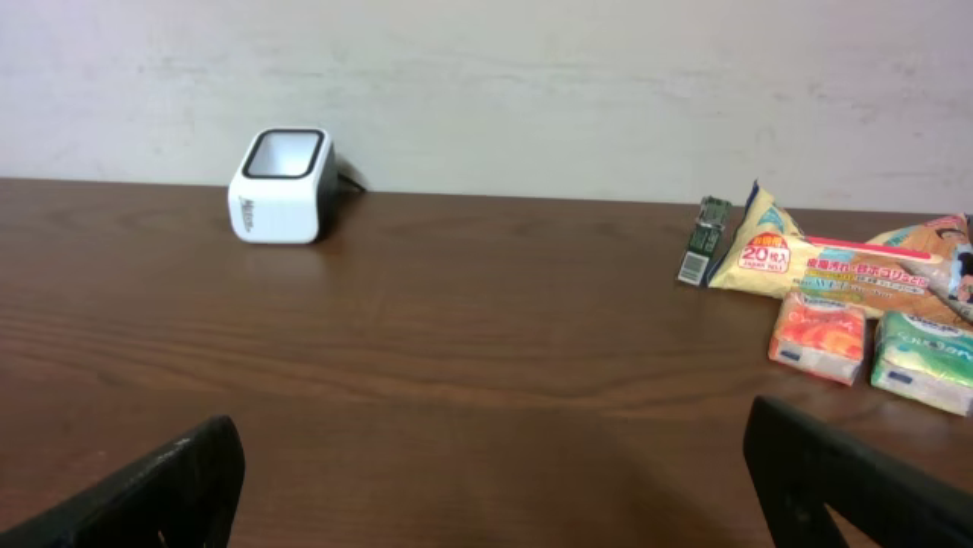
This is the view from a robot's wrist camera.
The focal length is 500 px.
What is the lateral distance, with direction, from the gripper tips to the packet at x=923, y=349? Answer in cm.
right 29.8 centimetres
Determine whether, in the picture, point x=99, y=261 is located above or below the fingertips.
above
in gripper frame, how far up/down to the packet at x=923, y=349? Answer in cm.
down 11.4 centimetres
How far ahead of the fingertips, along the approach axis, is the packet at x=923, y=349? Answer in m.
0.210 metres
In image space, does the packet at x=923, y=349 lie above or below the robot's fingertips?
above
